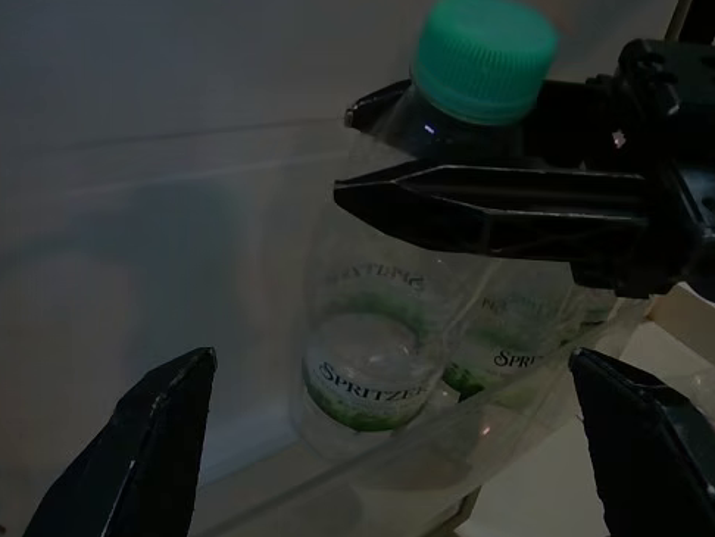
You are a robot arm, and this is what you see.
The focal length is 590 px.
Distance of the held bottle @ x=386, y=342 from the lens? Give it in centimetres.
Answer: 19cm.
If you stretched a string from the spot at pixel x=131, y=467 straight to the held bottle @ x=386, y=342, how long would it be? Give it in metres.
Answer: 0.12m.
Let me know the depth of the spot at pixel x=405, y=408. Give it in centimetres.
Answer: 21cm.
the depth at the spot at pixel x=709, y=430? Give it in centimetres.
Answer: 8cm.
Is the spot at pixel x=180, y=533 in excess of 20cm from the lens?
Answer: No.
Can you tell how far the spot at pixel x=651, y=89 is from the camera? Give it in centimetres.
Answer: 15cm.
